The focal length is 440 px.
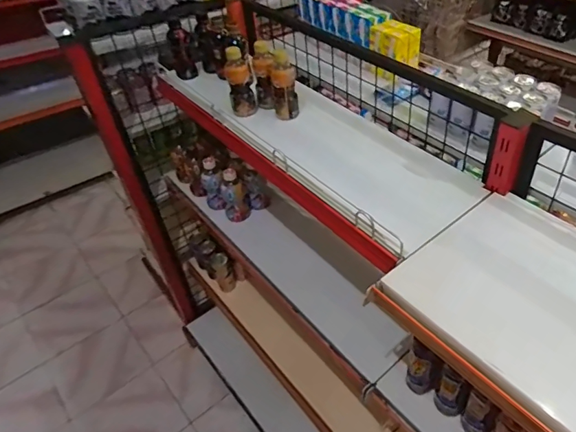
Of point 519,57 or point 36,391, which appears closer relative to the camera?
point 36,391

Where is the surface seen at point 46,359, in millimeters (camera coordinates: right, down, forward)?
(-891, 541, 1884)

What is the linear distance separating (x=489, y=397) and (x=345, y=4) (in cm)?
99.2

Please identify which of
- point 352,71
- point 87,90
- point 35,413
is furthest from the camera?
point 35,413

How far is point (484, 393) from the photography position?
0.638 meters

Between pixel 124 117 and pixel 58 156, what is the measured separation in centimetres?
137.1

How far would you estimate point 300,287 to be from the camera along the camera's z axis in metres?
1.173

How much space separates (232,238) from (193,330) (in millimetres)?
645

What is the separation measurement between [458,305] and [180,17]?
1.002 metres

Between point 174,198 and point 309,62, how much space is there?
26.78 inches

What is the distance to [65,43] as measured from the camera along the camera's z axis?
111.1 centimetres

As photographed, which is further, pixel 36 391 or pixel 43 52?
pixel 43 52

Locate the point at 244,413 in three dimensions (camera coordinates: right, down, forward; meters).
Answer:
(-0.130, 0.667, 1.562)

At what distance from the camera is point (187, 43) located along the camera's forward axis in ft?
3.670

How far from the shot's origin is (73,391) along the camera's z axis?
1.782 meters

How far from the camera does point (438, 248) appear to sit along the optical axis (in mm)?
655

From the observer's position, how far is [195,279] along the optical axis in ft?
5.602

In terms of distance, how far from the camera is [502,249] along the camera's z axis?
0.651 m

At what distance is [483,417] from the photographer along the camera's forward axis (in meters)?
0.664

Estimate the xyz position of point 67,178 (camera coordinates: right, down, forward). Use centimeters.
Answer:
(-108.7, -19.8, 244.3)

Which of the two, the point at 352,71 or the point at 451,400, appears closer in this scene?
the point at 451,400

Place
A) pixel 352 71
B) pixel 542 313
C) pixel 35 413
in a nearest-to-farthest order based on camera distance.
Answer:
pixel 542 313 → pixel 352 71 → pixel 35 413

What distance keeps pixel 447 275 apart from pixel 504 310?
0.101 metres
